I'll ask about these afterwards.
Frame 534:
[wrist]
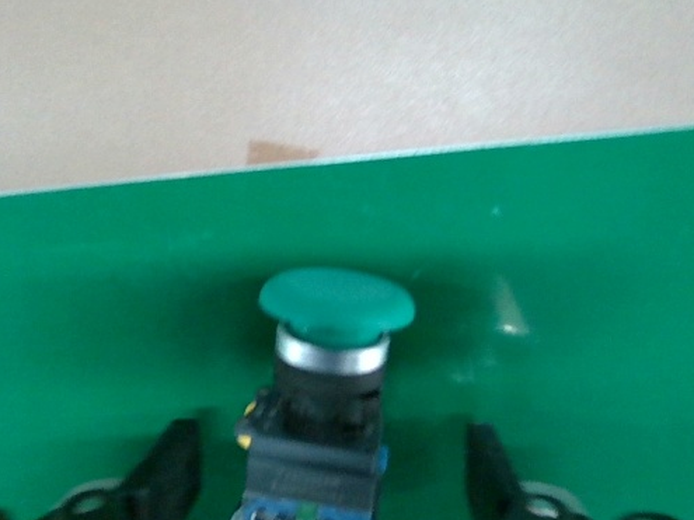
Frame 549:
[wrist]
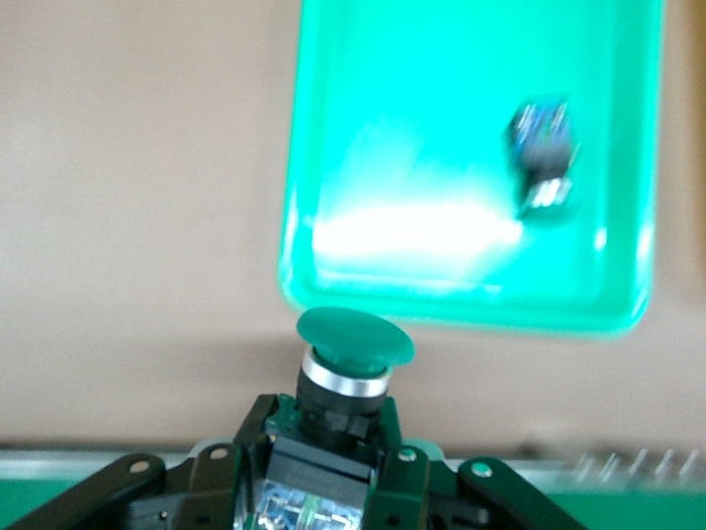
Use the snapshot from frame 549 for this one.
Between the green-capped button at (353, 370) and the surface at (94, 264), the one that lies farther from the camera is the surface at (94, 264).
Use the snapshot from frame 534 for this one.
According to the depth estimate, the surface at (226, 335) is 15.8 cm from the camera.
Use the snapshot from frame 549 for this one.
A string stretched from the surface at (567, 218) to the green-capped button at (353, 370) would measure 24.9 cm.
